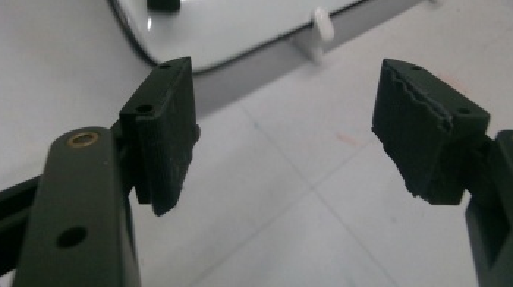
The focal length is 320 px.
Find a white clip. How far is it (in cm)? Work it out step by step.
Pixel: (311, 41)
Opposite edges: (305, 50), (330, 20)
Span in the image = √((330 - 305)² + (50 - 20)²) = 39 px
Physical span ≈ 2.8 cm
Distance from the camera = focal length × physical span / span in the image = 320 × 2.8 / 39 = 23.0 cm
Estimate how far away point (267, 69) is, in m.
0.224
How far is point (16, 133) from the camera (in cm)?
16.6
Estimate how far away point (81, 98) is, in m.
0.185
